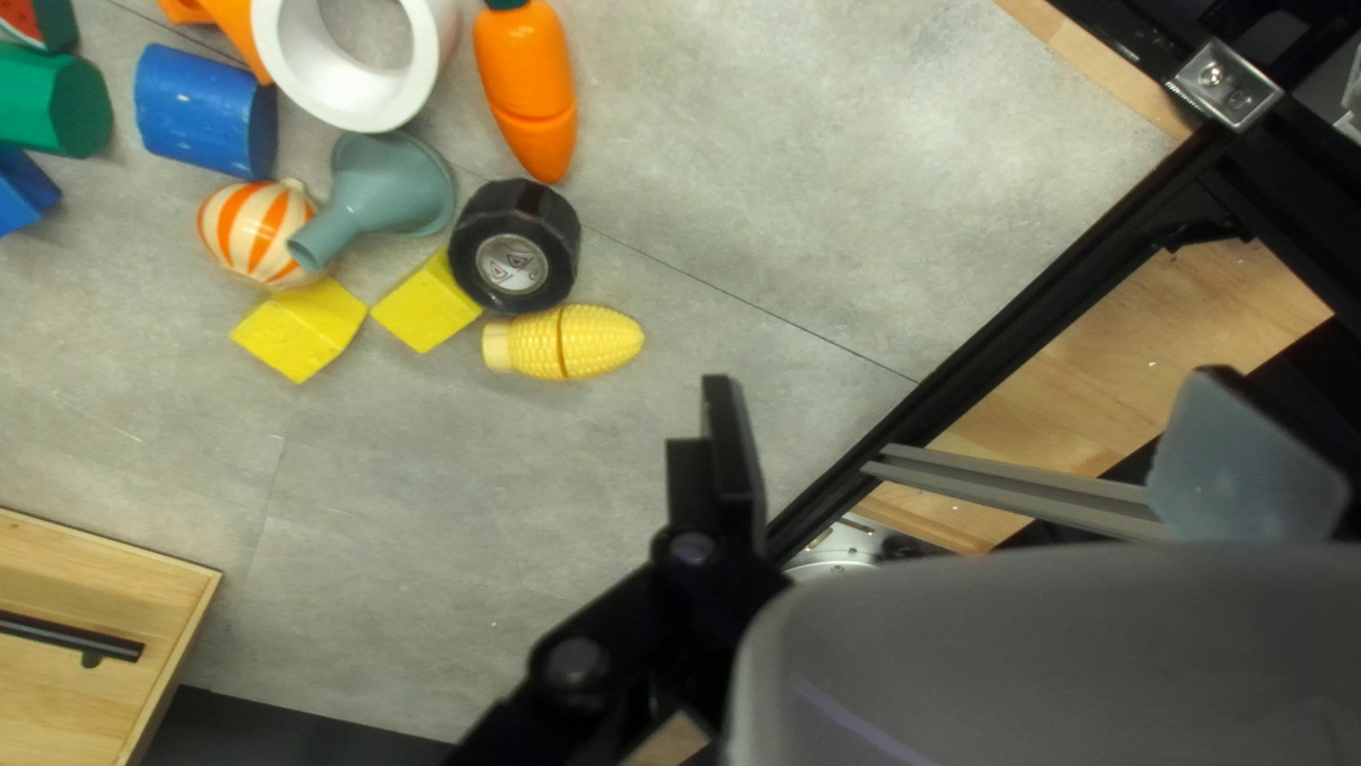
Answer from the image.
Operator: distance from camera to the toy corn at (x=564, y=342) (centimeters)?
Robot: 36.2
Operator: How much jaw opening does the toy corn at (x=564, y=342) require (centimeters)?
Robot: 3.6
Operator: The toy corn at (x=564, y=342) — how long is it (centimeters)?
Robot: 7.9
